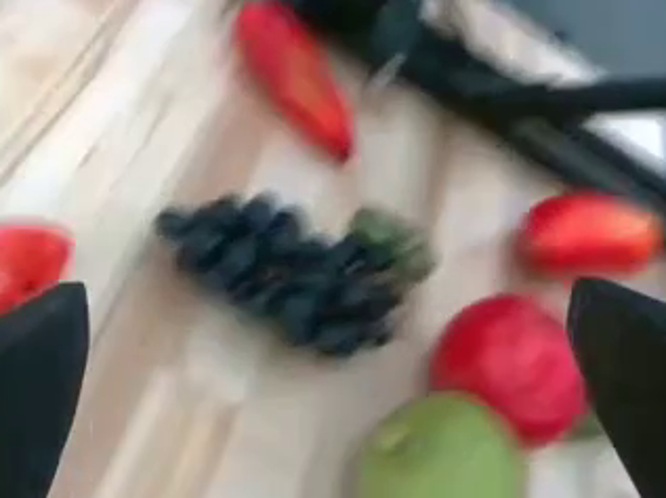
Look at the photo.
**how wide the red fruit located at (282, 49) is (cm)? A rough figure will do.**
5 centimeters

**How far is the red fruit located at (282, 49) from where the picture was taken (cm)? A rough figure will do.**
45 centimeters

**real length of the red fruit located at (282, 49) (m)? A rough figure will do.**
0.12 meters

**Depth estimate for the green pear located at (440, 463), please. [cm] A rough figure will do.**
30 centimeters

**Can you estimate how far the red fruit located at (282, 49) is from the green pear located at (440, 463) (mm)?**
270 millimeters

